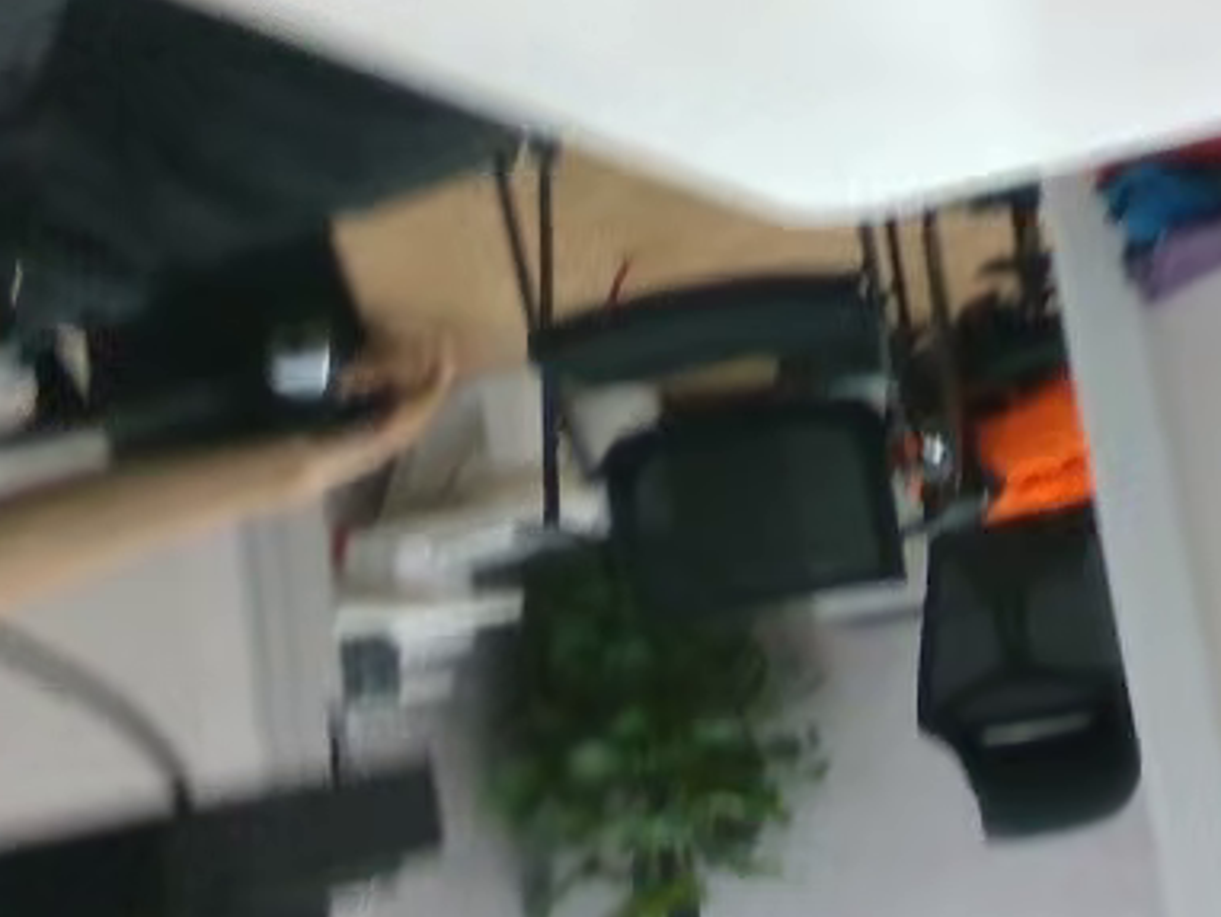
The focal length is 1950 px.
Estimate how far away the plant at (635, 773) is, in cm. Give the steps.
Actual size: about 53.9 cm
Edge pixels: (486, 699), (778, 845)
Apparent size = sqrt((778 - 486)^2 + (845 - 699)^2) = 326 px
Depth = focal length * actual size / apparent size = 1950 * 53.9 / 326 = 322.4 cm
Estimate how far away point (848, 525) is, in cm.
230.6
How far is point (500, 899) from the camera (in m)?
2.970
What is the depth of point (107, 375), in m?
1.239
